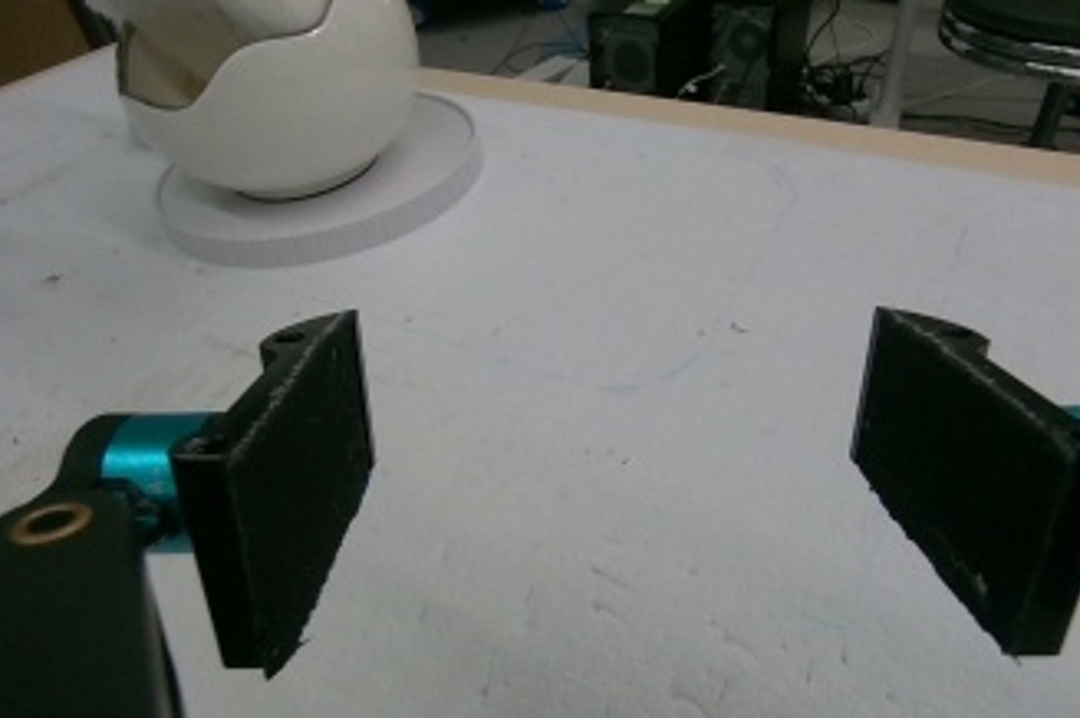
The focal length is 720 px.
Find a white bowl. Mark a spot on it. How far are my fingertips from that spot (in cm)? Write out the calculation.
Where the fingertips would meet: pixel (612, 436), depth ≈ 11.2 cm
White bowl: pixel (291, 120), depth ≈ 29.4 cm
Forward = object depth - fingertip depth = 29.4 - 11.2 = 18.2 cm
Right of the fingertips ≈ -11.8 cm
Down from the fingertips ≈ -12.0 cm
Distance = sqrt(forward^2 + right^2 + down^2) = sqrt(18.2^2 + (-11.8)^2 + (-12.0)^2) = 24.8 cm
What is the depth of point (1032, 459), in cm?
7.6
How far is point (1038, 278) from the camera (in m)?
0.267
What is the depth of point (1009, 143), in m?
1.612
